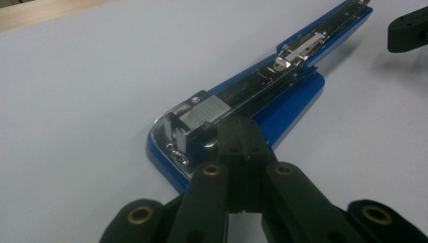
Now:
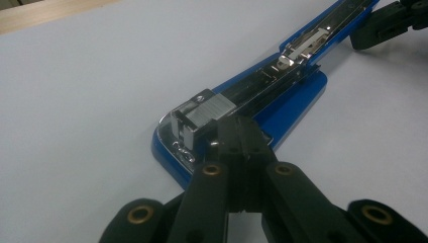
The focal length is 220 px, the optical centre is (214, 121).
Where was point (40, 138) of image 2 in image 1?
[34, 138]
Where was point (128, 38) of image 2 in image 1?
[125, 38]
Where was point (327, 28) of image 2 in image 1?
[323, 33]
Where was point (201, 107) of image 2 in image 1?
[195, 109]
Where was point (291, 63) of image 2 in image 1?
[287, 65]
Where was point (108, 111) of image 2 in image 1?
[103, 112]
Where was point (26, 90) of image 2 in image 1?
[21, 90]
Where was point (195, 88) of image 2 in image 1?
[192, 89]
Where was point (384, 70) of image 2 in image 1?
[381, 72]
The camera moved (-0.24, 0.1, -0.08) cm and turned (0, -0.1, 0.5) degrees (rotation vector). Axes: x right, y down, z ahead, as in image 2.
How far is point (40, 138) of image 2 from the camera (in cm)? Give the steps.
Match in image 1: (34, 138)
Lens distortion: small
Corrected for the turn = (34, 138) rotated by (0, 0.1, -0.5) degrees = (35, 140)
Shift in x = 35 - 40 = -5 px, too small to triangulate
Depth by eye: about 12.7 cm
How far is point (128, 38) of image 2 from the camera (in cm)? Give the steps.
Match in image 1: (125, 38)
Lens distortion: small
Corrected for the turn = (125, 38) rotated by (0, 0.1, -0.5) degrees = (125, 39)
Shift in x = 125 - 128 = -3 px, too small to triangulate
Depth by eye: about 19.6 cm
